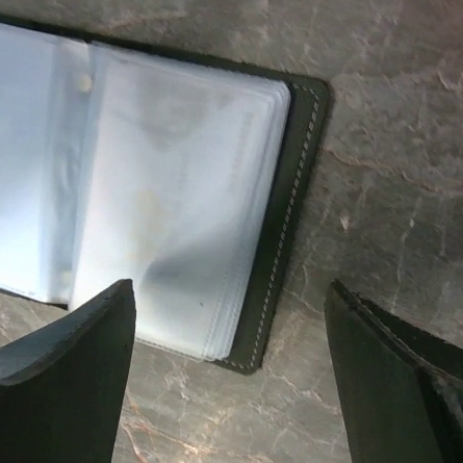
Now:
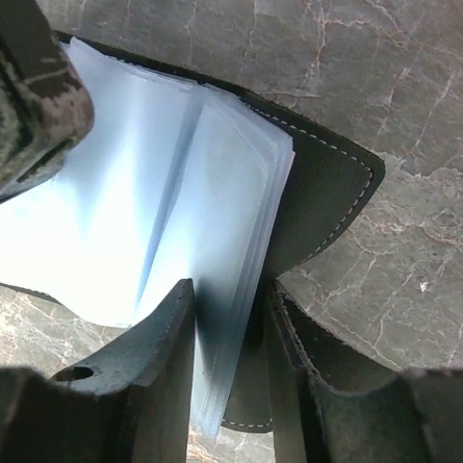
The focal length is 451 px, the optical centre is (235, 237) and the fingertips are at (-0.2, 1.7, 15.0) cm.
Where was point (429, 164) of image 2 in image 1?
[324, 73]
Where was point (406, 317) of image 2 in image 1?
[331, 261]
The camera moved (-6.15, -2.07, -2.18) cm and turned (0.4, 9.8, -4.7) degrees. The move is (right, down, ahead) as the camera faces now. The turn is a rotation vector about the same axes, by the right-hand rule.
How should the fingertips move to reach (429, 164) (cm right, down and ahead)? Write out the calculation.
In image 1: (324, 73)
Lens distortion: small
Corrected for the turn = (324, 73) rotated by (-0.4, -9.8, 4.7) degrees = (258, 84)
Shift in x = 258 - 429 = -171 px
Pixels from centre = 258 - 235 = 23 px
Depth = (focal length * move right - pixels from centre * move ahead) / shift = (451 * (-6.15) - 23 * (-2.18)) / (-171) = (-2773.65 - (-50.14)) / (-171) = -2723.51 / (-171) = 15.9 cm
Right of the camera = (x - centre x) * depth / focal length = (429 - 235) * 15.9 / 451 = 6.8 cm
Down from the camera = (y - centre y) * depth / focal length = (164 - 237) * 15.9 / 451 = -2.6 cm
From the fingertips = (right, down, depth) - fingertips = (6.8, -2.6, 15.9) - (-0.2, 1.7, 15.0) = (7.0, -4.3, 0.9) cm
Would the fingertips close on that exact spot? no
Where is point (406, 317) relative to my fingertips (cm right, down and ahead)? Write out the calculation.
In image 1: (331, 261)
Lens distortion: small
Corrected for the turn = (331, 261) rotated by (-0.4, -9.8, 4.7) degrees = (250, 268)
Shift in x = 250 - 406 = -156 px
Pixels from centre = 250 - 235 = 15 px
Depth = (focal length * move right - pixels from centre * move ahead) / shift = (451 * (-6.15) - 15 * (-2.18)) / (-156) = (-2773.65 - (-32.7)) / (-156) = -2740.95 / (-156) = 17.6 cm
Right of the camera = (x - centre x) * depth / focal length = (406 - 235) * 17.6 / 451 = 6.7 cm
Down from the camera = (y - centre y) * depth / focal length = (317 - 237) * 17.6 / 451 = 3.1 cm
From the fingertips = (right, down, depth) - fingertips = (6.7, 3.1, 17.6) - (-0.2, 1.7, 15.0) = (6.9, 1.4, 2.6) cm
Would the fingertips close on that exact spot? no
